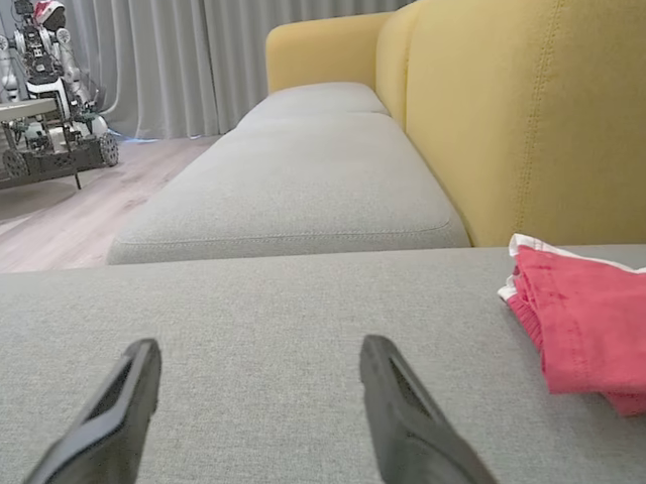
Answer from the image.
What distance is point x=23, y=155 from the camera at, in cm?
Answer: 254.8 cm
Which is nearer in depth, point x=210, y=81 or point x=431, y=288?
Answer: point x=431, y=288
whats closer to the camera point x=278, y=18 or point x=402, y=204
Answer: point x=402, y=204
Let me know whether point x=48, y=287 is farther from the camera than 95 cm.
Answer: no
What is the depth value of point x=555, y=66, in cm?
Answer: 56.8 cm
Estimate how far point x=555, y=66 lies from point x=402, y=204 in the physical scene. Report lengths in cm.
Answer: 26.1 cm
